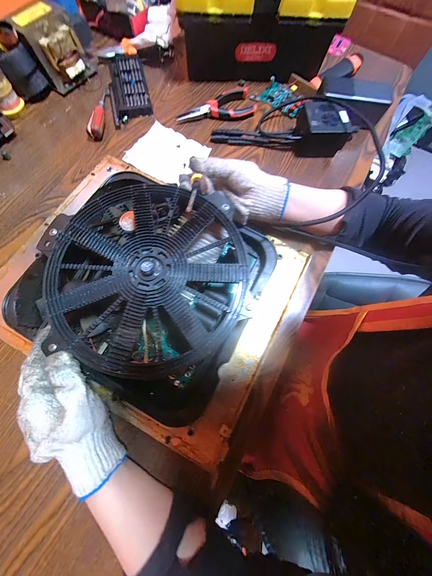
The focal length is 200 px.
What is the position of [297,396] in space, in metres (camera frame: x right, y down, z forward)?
(0.116, 0.155, 0.289)

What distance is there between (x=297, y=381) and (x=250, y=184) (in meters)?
0.293

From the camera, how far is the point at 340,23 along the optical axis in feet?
1.117

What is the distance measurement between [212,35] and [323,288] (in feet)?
1.821

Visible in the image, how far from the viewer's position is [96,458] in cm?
20.0

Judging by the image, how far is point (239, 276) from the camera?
0.243m

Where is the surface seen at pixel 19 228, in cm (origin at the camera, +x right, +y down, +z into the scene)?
(-31.1, -9.4, 32.0)

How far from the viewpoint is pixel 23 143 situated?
0.363 m

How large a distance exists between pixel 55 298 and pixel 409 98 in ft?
5.285

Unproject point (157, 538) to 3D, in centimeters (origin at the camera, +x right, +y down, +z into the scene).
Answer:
(-5.5, 23.4, 19.0)

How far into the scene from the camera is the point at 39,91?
381 millimetres

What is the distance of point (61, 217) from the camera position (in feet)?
0.823

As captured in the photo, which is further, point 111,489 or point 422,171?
point 422,171

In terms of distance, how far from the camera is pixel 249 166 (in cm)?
27.8

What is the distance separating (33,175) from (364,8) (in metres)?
1.045

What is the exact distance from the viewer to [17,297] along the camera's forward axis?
0.248m

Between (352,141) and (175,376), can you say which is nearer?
(175,376)

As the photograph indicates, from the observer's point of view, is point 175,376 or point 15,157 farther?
point 15,157

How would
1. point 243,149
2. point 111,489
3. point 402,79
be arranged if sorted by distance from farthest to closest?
point 402,79 > point 243,149 > point 111,489

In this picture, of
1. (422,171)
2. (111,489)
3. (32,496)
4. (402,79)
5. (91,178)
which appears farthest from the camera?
(422,171)

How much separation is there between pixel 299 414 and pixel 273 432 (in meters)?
0.053

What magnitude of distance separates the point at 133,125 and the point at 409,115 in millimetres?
1395

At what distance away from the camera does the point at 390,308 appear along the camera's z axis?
8.20 inches
